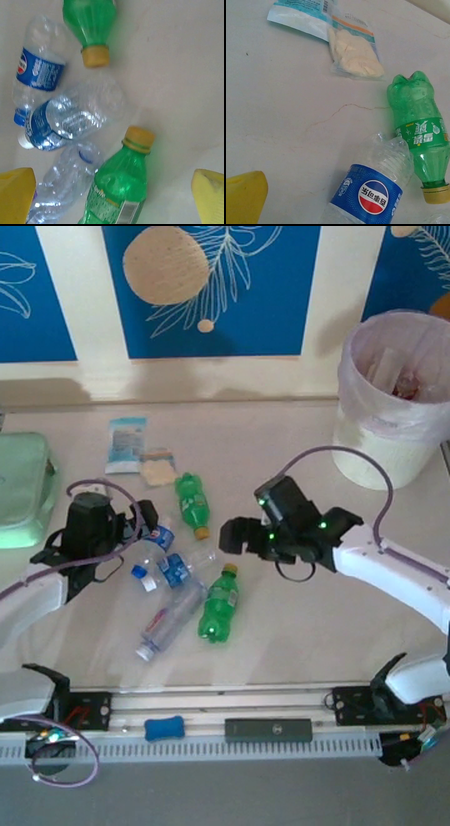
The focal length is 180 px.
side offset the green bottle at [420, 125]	right 72 millimetres
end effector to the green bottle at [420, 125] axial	113 millimetres
